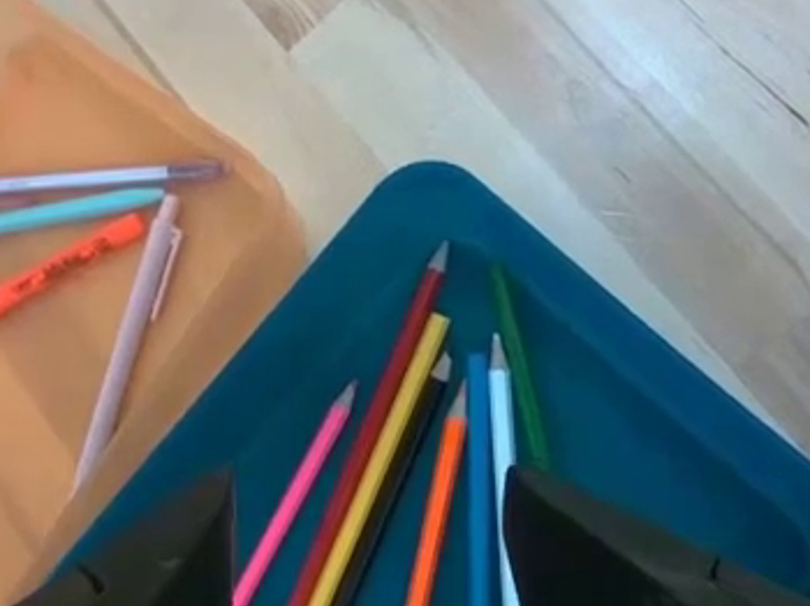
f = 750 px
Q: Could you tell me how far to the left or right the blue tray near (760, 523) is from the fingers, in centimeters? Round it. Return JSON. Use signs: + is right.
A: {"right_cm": 14}
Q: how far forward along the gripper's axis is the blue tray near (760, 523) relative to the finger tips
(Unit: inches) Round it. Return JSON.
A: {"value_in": 5}
